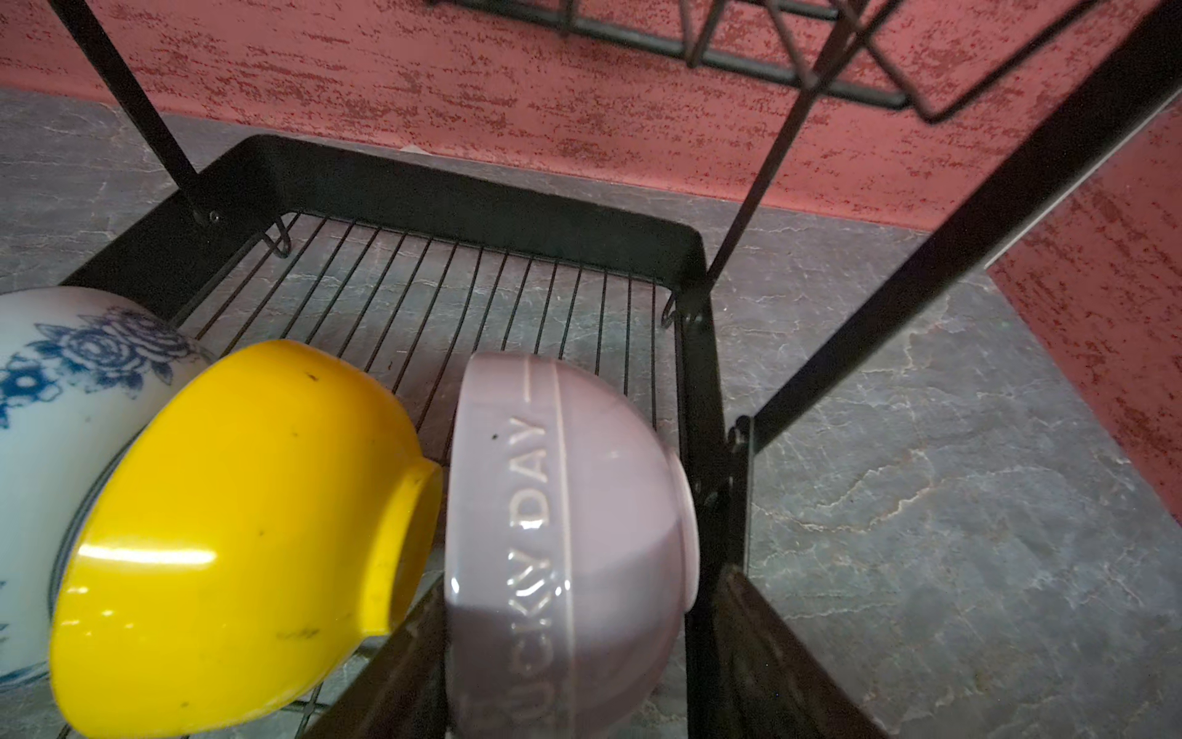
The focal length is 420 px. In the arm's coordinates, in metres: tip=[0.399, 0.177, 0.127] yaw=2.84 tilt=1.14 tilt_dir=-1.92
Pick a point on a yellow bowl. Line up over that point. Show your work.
Yellow bowl: at (252, 550)
Spot straight below the gripper: (579, 597)
Gap right in the image ≈ -0.076 m
Gap up in the image ≈ 0.010 m
Image right, in the arm's axes = (cos(yaw), sin(yaw)) = (cos(2.84), sin(2.84)) = (-0.955, 0.297)
Image up, in the arm's axes = (-sin(yaw), cos(yaw)) = (-0.297, -0.955)
Move = gap right × image right + gap up × image up = -0.076 × (-0.955, 0.297) + 0.010 × (-0.297, -0.955) = (0.070, -0.032) m
New position = tip + move = (0.399, 0.177) + (0.070, -0.032) = (0.469, 0.145) m
Distance to move = √(0.070² + (-0.032)²) = 0.077 m
Lined up to begin with (within 0.02 m)? 0.077 ≥ 0.02, so no
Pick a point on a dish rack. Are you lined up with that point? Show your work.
Dish rack: at (363, 255)
Spot straight below the gripper: (579, 597)
Gap right in the image ≈ -0.140 m
Gap up in the image ≈ 0.216 m
Image right, in the arm's axes = (cos(yaw), sin(yaw)) = (cos(2.84), sin(2.84)) = (-0.955, 0.297)
Image up, in the arm's axes = (-sin(yaw), cos(yaw)) = (-0.297, -0.955)
Move = gap right × image right + gap up × image up = -0.140 × (-0.955, 0.297) + 0.216 × (-0.297, -0.955) = (0.070, -0.248) m
New position = tip + move = (0.399, 0.177) + (0.070, -0.248) = (0.469, -0.071) m
Distance to move = √(0.070² + (-0.248)²) = 0.258 m
Lined up (within 0.02 m)? 0.258 ≥ 0.02, so no
